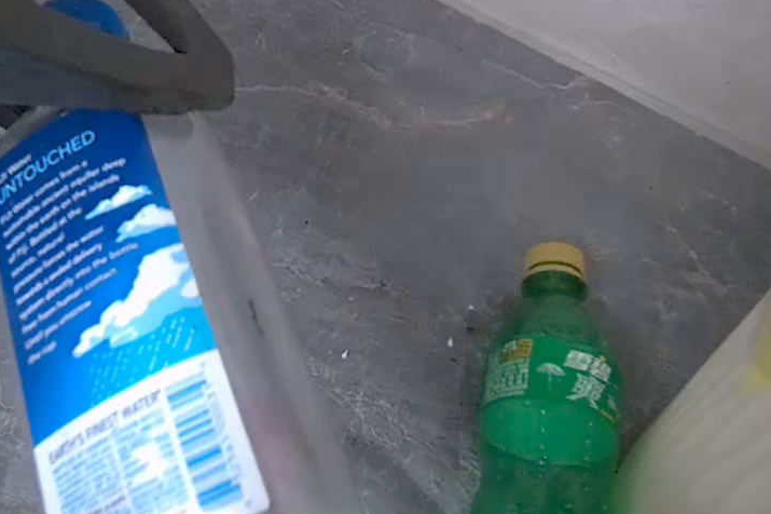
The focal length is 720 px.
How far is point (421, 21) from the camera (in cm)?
51.6
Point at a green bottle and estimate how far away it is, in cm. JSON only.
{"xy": [550, 423], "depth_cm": 30.8}
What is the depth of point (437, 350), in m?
0.389
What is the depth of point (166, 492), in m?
0.125
